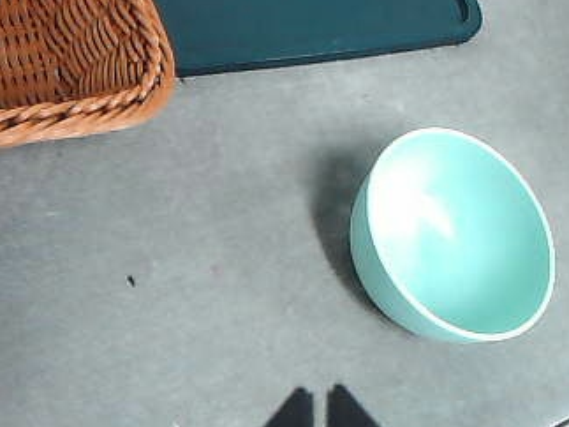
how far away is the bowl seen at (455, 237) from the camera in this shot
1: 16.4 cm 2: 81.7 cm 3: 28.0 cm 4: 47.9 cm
4: 47.9 cm

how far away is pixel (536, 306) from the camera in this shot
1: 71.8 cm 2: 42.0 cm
2: 42.0 cm

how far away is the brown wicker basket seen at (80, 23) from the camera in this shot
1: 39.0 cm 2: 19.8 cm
1: 39.0 cm

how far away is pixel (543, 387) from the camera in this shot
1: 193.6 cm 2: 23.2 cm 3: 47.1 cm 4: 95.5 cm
3: 47.1 cm

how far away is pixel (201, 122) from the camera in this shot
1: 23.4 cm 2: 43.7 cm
2: 43.7 cm

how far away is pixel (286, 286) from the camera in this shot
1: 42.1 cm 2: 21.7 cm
1: 42.1 cm

